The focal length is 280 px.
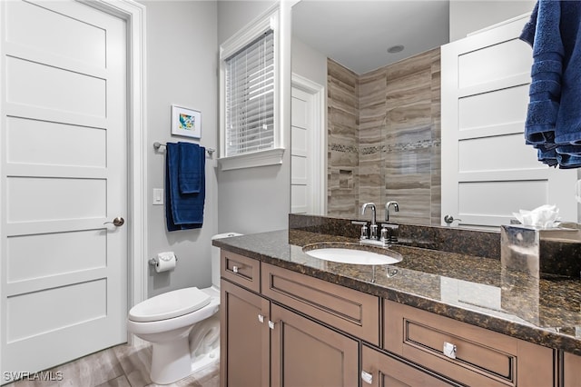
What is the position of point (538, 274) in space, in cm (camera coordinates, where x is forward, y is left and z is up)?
(78, -68, -22)

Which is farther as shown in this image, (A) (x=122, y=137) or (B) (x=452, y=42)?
(A) (x=122, y=137)

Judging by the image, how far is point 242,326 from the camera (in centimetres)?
127

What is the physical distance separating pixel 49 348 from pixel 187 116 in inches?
72.2

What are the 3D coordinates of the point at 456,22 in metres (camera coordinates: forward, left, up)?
(1.21, -0.71, 0.73)

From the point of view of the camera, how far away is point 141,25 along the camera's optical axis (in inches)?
82.5

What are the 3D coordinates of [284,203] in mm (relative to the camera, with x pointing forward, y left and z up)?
(1929, 40, -65)

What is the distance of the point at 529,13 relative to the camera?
1.01 metres

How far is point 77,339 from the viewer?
6.24 feet

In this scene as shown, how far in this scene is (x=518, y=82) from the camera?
102 centimetres

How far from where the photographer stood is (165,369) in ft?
5.45

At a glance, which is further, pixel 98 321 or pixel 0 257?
pixel 98 321

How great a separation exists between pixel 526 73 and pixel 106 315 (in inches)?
107

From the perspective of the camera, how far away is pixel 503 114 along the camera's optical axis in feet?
3.47

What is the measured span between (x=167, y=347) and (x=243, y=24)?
234 cm

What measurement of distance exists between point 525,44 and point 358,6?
35.1 inches

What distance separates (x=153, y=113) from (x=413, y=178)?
1.92 m

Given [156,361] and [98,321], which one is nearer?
[156,361]

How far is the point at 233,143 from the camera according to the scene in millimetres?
2385

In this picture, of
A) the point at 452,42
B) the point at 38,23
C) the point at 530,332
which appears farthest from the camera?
the point at 38,23

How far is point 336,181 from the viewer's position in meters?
1.65

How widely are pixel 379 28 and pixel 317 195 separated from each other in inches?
38.2

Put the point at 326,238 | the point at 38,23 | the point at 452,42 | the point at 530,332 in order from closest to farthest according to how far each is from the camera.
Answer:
the point at 530,332 < the point at 452,42 < the point at 326,238 < the point at 38,23
